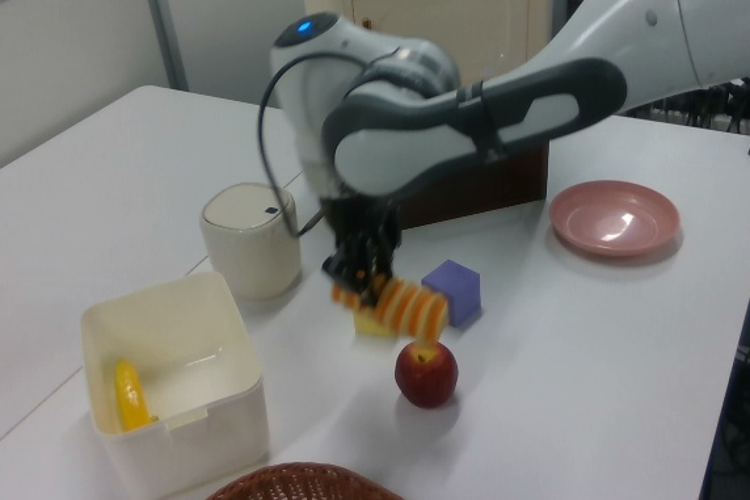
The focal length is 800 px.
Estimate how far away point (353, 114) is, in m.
0.676
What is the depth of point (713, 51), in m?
0.605
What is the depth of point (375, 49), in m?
0.747
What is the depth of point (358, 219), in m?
0.859
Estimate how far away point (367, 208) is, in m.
0.855
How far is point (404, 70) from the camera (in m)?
0.721
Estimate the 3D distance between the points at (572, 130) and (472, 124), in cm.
7.9
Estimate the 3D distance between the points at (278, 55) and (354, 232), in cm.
21.9
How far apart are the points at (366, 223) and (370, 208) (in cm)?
1.9
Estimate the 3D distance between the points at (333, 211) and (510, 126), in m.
0.275
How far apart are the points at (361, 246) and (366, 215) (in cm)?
5.3
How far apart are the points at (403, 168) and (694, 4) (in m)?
0.259
